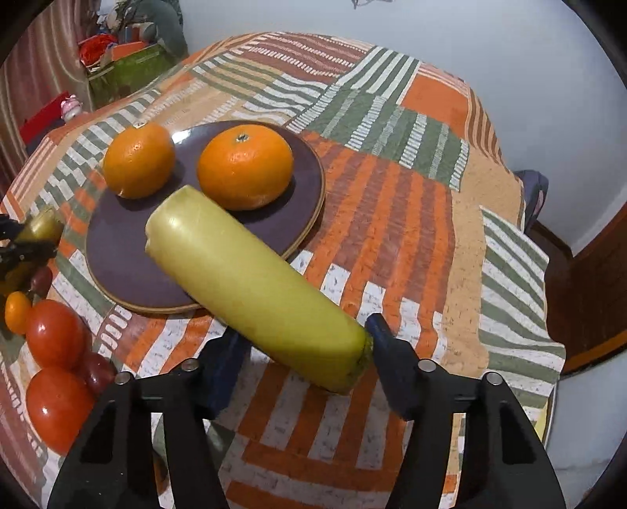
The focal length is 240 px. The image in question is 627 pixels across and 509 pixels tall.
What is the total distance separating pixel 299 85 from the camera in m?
0.287

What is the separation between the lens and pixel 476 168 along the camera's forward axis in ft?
0.823

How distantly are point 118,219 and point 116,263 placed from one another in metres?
0.047

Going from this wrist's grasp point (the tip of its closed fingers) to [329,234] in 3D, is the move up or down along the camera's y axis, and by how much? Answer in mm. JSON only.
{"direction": "up", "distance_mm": 52}

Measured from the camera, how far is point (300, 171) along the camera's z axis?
0.163m

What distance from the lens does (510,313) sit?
0.140 meters

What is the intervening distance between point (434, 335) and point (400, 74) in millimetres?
439

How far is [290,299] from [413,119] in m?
0.302

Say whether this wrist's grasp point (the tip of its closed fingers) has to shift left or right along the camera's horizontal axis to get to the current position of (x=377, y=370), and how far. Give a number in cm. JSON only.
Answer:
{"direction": "right", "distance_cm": 2.9}

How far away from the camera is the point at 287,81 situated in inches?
11.33

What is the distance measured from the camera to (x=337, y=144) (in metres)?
0.246

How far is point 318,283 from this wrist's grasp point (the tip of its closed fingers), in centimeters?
2.5

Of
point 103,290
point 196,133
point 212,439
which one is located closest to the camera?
point 212,439

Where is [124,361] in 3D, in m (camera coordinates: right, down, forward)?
(-0.098, 0.055, 0.094)

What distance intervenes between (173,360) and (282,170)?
0.122m

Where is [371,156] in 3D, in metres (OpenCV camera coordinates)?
(0.064, -0.100, 0.215)

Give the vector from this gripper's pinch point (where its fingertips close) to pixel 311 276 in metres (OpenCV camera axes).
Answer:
(0.002, -0.028, 0.001)

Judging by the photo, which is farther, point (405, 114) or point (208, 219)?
point (405, 114)

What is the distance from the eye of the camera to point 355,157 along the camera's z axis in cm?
20.8

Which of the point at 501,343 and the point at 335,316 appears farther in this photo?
the point at 501,343

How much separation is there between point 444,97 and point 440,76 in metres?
0.111

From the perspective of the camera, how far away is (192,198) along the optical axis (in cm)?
8.7

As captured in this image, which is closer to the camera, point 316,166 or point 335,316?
point 335,316

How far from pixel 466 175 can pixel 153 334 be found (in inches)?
14.01

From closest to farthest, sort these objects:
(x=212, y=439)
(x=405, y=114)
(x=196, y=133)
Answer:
(x=212, y=439)
(x=196, y=133)
(x=405, y=114)

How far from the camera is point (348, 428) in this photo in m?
0.096

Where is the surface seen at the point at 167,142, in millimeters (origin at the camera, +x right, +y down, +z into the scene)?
(-106, -90, 148)
